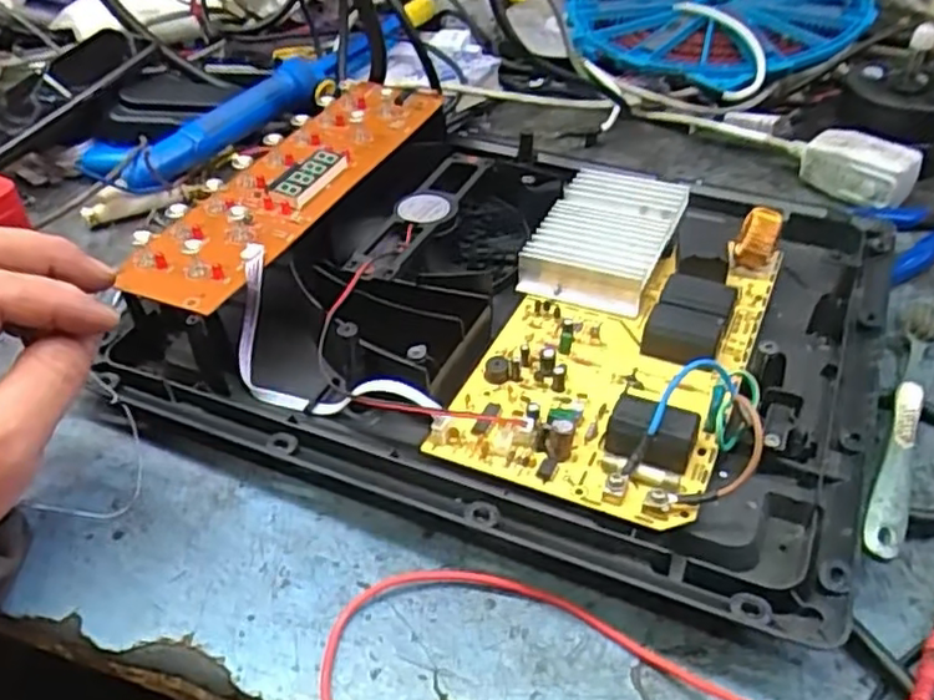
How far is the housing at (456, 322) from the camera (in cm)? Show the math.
Opposite edges: (119, 266), (863, 512)
True span ≈ 42.9 cm
Span in the image = √((863 - 119)² + (512 - 266)²) = 784 px
Focal length ≈ 790 px
Depth = focal length · true span / span in the image = 790 · 42.9 / 784 = 43.2 cm
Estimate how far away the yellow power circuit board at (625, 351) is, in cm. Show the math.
Opposite edges: (684, 184), (576, 504)
True span ≈ 17.3 cm
Span in the image = √((684 - 576)² + (504 - 184)²) = 338 px
Depth = focal length · true span / span in the image = 790 · 17.3 / 338 = 40.4 cm
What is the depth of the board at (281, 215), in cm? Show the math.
Opposite edges: (151, 298), (419, 90)
True span ≈ 19.8 cm
Span in the image = √((419 - 151)² + (298 - 90)²) = 339 px
Depth = focal length · true span / span in the image = 790 · 19.8 / 339 = 46.1 cm
